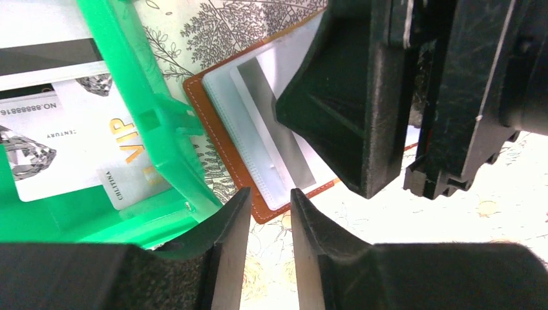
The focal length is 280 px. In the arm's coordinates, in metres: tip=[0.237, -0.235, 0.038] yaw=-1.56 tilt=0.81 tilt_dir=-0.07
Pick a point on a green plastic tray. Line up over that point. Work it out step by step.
Green plastic tray: at (75, 216)
Where the gripper would land: (268, 183)
Gap right in the image ≈ -0.122 m
Gap up in the image ≈ -0.020 m
Image right, in the arm's axes = (cos(yaw), sin(yaw)) = (cos(-1.56), sin(-1.56)) = (0.011, -1.000)
Image up, in the arm's axes = (-sin(yaw), cos(yaw)) = (1.000, 0.011)
Move = gap right × image right + gap up × image up = -0.122 × (0.011, -1.000) + (-0.020) × (1.000, 0.011) = (-0.021, 0.122) m
Target = tip + move = (0.237, -0.235) + (-0.021, 0.122) = (0.216, -0.113) m
Length of the move = √((-0.021)² + 0.122²) = 0.124 m
Lined up to begin with (within 0.02 m)? 0.124 ≥ 0.02, so no
